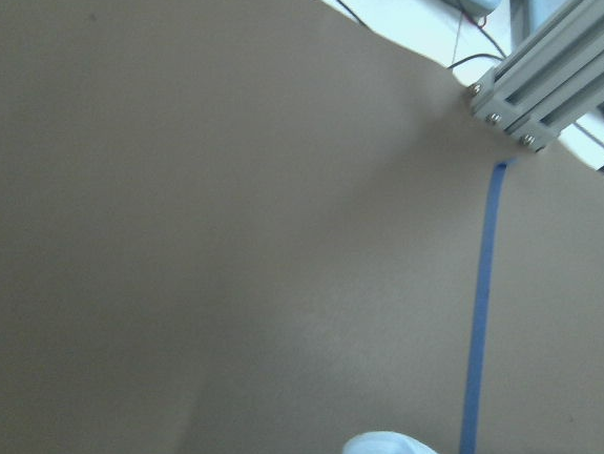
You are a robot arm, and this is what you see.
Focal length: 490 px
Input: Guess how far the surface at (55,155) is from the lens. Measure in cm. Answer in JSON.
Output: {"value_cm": 25.7}
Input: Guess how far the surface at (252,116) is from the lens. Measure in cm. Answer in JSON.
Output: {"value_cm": 32.9}
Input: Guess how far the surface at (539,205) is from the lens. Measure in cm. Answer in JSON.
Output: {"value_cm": 40.6}
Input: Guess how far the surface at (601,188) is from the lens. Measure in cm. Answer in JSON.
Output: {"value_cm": 45.9}
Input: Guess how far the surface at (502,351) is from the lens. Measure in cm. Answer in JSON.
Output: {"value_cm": 32.1}
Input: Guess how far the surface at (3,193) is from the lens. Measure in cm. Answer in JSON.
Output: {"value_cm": 23.6}
